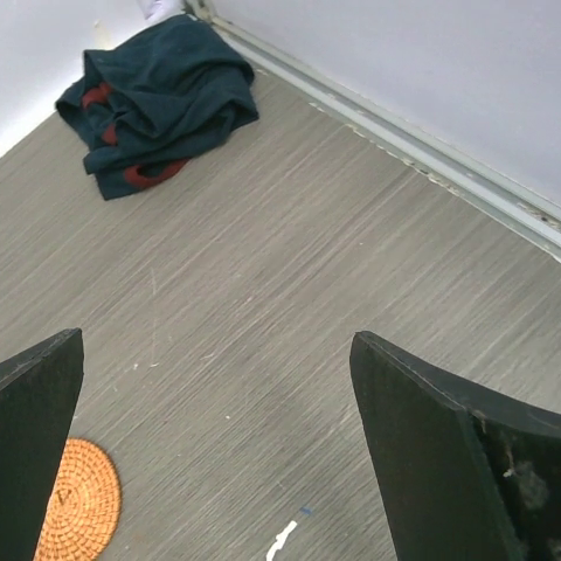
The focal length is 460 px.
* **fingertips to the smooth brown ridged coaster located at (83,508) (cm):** 28.2
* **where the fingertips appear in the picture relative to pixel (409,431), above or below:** above
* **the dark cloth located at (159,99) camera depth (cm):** 43.8
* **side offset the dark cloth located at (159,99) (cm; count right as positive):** -5.8
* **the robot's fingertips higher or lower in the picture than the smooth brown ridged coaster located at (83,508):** higher
